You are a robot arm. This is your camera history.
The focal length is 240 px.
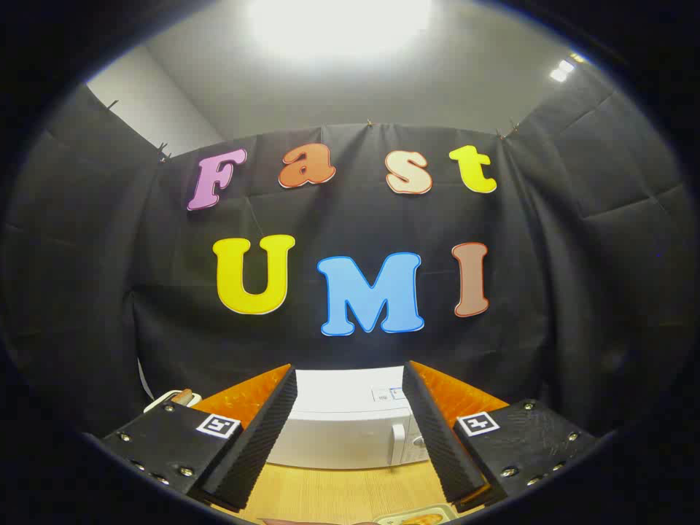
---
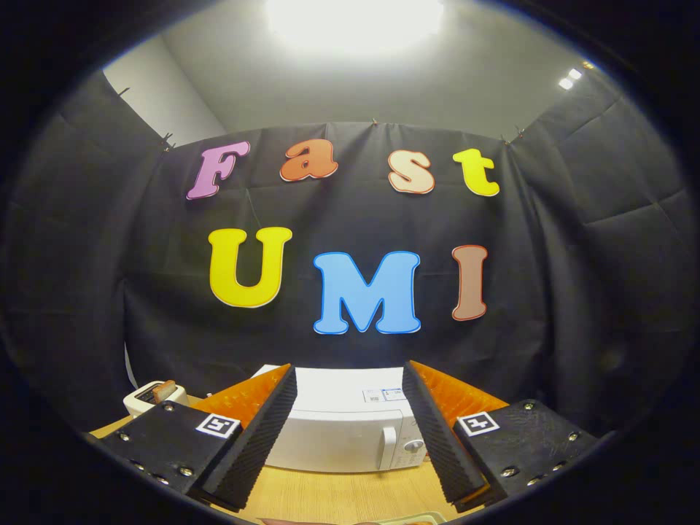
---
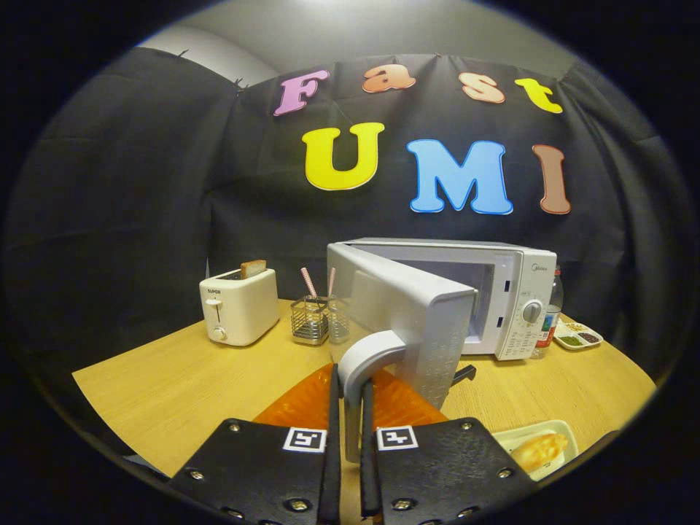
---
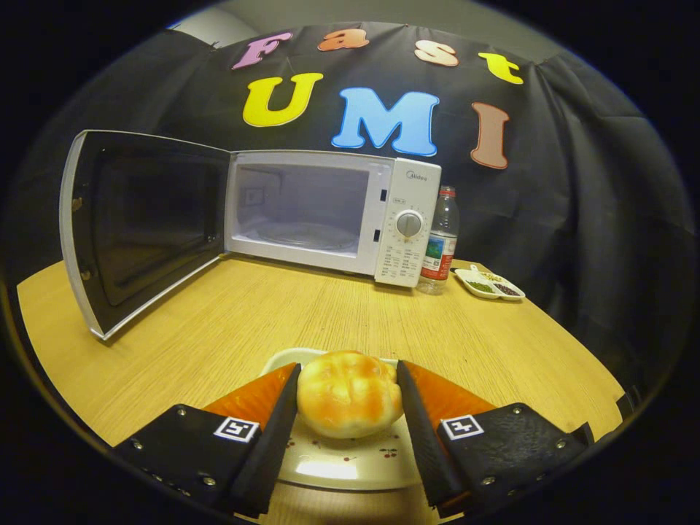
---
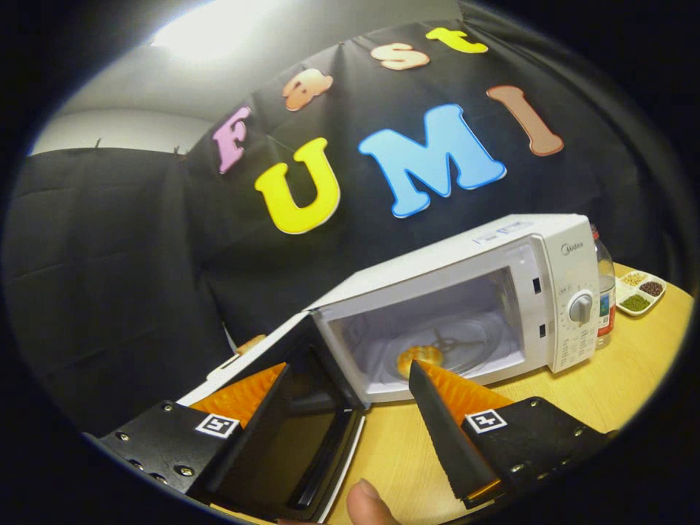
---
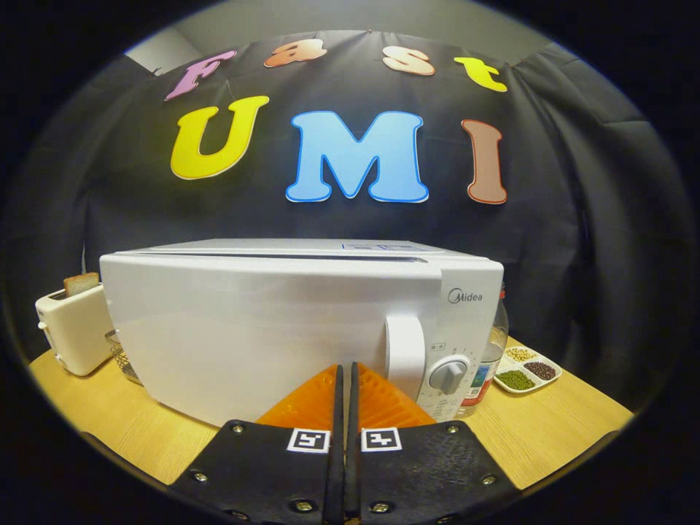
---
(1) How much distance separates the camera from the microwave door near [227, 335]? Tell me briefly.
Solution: Roughly 14.1 cm from the viewpoint.
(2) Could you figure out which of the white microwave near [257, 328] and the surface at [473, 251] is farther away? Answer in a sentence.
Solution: The surface at [473, 251], it's more distant.
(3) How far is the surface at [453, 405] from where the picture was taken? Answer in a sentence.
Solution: The surface at [453, 405] sits about 18.4 cm away.
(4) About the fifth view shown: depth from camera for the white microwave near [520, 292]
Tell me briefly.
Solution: Depth: 22.1 cm.
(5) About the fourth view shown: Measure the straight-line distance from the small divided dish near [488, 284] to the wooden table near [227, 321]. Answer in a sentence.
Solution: My estimate is 50.7 cm.
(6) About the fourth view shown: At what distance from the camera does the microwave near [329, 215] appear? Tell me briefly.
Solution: Roughly 43.9 cm.
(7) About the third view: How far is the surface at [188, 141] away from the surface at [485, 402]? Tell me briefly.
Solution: Roughly 123.6 cm in a straight line.
